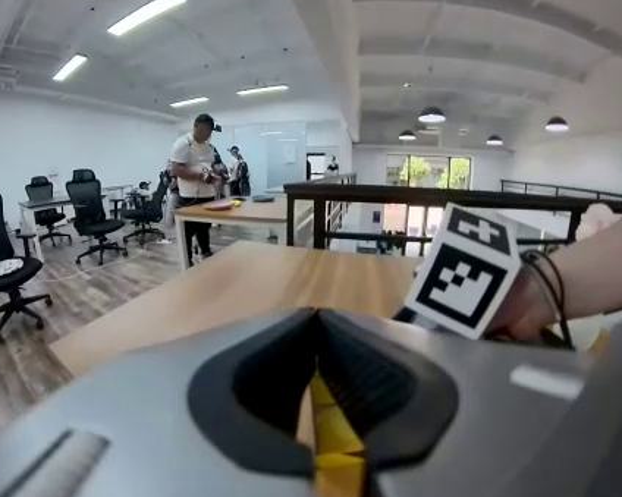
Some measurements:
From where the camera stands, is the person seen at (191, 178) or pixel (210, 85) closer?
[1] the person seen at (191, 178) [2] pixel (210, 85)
[1]

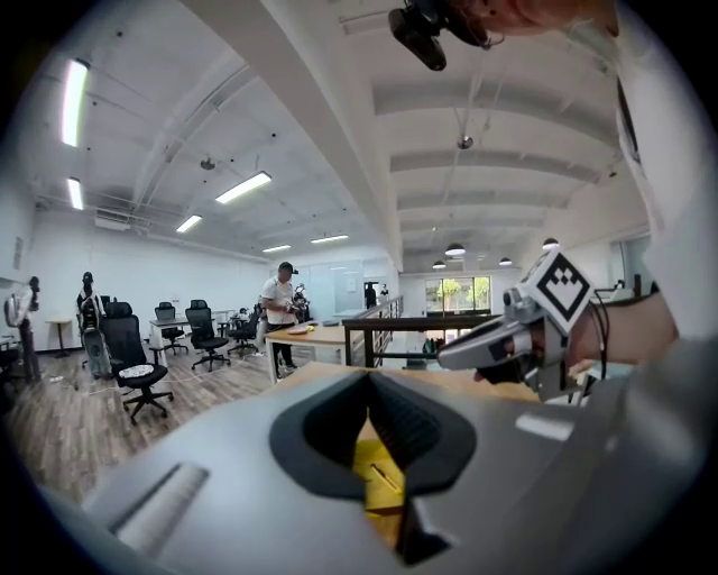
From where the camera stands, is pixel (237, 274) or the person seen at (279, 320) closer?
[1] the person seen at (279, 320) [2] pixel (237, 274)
[1]

